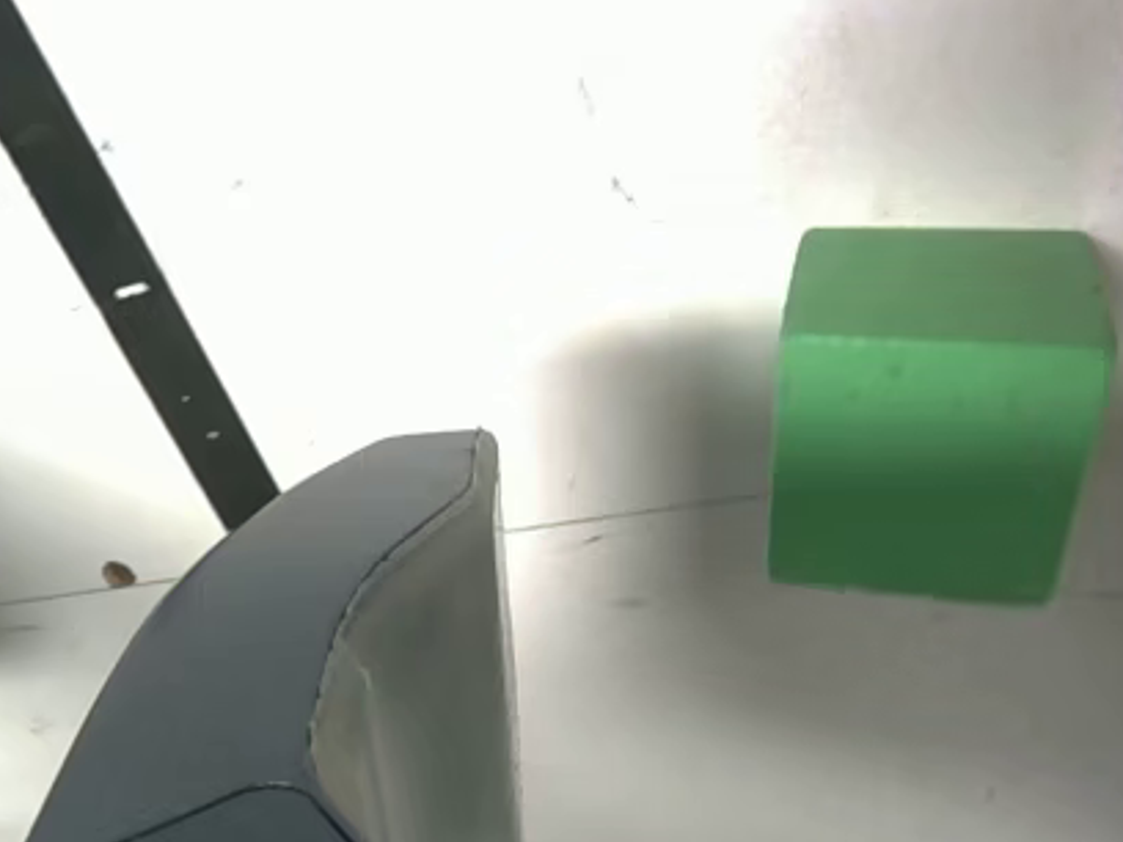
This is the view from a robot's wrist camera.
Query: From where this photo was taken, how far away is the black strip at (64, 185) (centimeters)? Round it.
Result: ~21 cm
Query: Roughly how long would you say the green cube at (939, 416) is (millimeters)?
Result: ~55 mm
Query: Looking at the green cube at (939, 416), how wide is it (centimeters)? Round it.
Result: ~4 cm
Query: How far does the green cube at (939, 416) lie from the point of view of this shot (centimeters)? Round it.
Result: ~14 cm
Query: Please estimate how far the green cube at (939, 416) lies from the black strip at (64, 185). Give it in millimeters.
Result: ~164 mm
